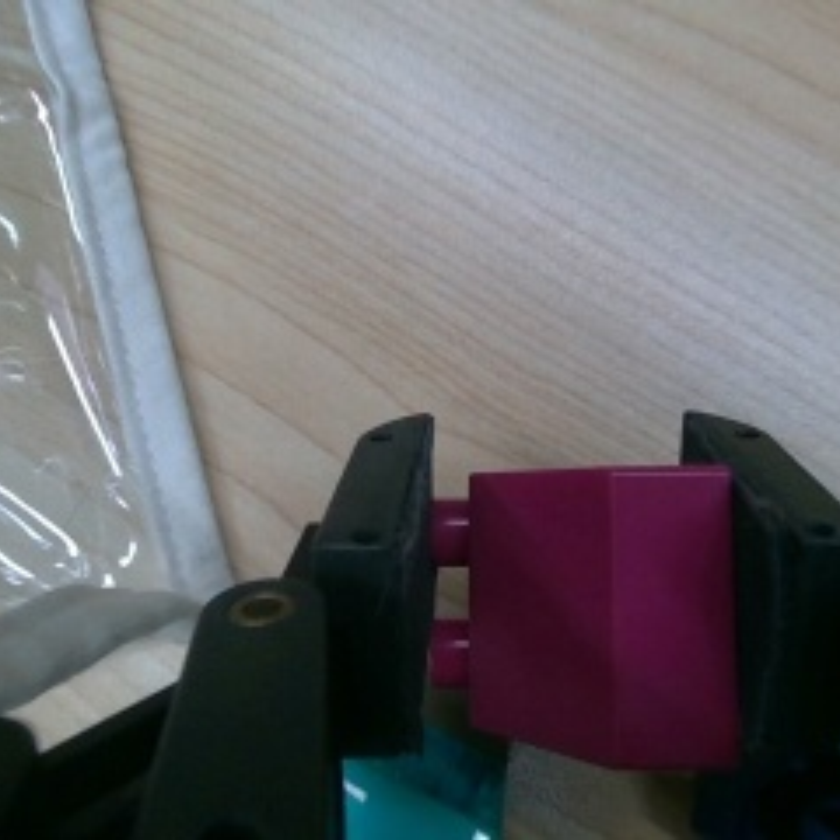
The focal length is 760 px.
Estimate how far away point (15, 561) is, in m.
0.13
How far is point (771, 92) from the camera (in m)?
0.14
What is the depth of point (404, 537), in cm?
7.5
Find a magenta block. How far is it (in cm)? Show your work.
Location: (600, 544)
Edge pixels: (602, 470), (602, 761)
Apparent span = 761 - 470 = 291 px
Actual span ≈ 3.1 cm
Depth = focal length × actual span / apparent span = 760 × 3.1 / 291 = 8.1 cm
